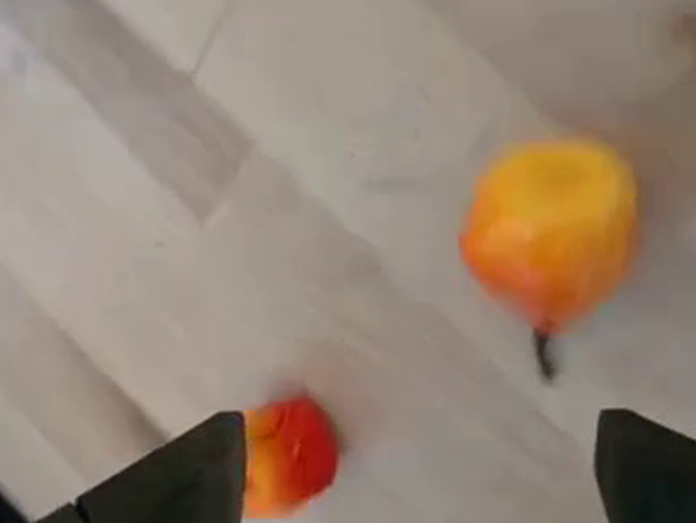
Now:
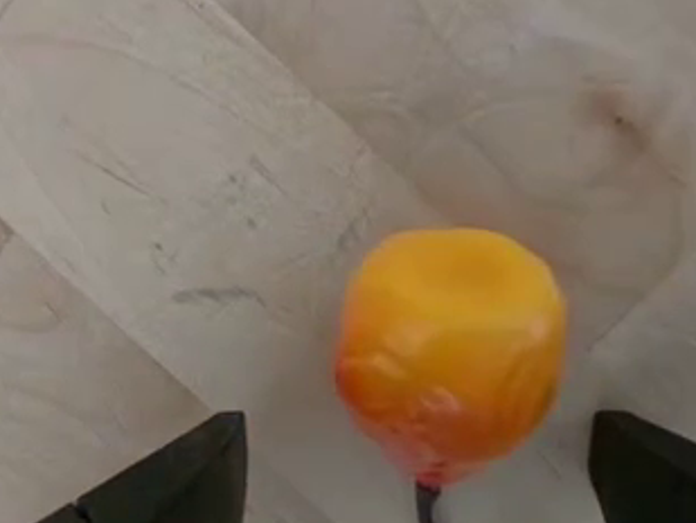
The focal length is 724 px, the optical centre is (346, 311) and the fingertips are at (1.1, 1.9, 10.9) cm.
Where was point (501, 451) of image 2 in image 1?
[597, 304]
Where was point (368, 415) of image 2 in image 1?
[486, 283]
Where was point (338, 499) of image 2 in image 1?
[479, 333]
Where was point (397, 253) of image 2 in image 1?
[508, 163]
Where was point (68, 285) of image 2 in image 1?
[291, 179]
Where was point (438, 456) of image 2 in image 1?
[542, 313]
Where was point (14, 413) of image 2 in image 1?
[261, 268]
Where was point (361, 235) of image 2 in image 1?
[494, 139]
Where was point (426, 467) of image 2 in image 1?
[538, 319]
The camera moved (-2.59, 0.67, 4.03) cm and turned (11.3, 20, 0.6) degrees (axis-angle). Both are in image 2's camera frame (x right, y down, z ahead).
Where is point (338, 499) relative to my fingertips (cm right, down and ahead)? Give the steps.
Match in image 1: (479, 333)
Lens distortion: small
Without the rotation = (479, 333) rotated by (-11.3, -20, -0.6) degrees = (224, 480)
Parallax in x = 224 - 338 = -114 px
Pixels from centre = 224 - 346 = -122 px
Depth = (focal length * move right - pixels from centre * move ahead) / parallax = (724 * (-2.59) - (-122) * 4.03) / (-114) = (-1875.16 - (-491.66)) / (-114) = -1383.5 / (-114) = 12.1 cm
Right of the camera = (x - centre x) * depth / focal length = (338 - 346) * 12.1 / 724 = -0.1 cm
Down from the camera = (y - centre y) * depth / focal length = (499 - 311) * 12.1 / 724 = 3.1 cm
Offset = (right, down, depth) - fingertips = (-0.1, 3.1, 12.1) - (1.1, 1.9, 10.9) = (-1.2, 1.2, 1.2) cm
Between the fingers? maybe
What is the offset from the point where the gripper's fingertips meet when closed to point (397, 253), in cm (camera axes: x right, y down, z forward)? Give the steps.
Match in image 1: (508, 163)
Lens distortion: small
Without the rotation = (508, 163) rotated by (-11.3, -20, -0.6) degrees = (250, 310)
Parallax in x = 250 - 397 = -147 px
Pixels from centre = 250 - 346 = -96 px
Depth = (focal length * move right - pixels from centre * move ahead) / parallax = (724 * (-2.59) - (-96) * 4.03) / (-147) = (-1875.16 - (-386.88)) / (-147) = -1488.28 / (-147) = 10.1 cm
Right of the camera = (x - centre x) * depth / focal length = (397 - 346) * 10.1 / 724 = 0.7 cm
Down from the camera = (y - centre y) * depth / focal length = (253 - 311) * 10.1 / 724 = -0.8 cm
Offset = (right, down, depth) - fingertips = (0.7, -0.8, 10.1) - (1.1, 1.9, 10.9) = (-0.4, -2.7, -0.8) cm
Between the fingers? no
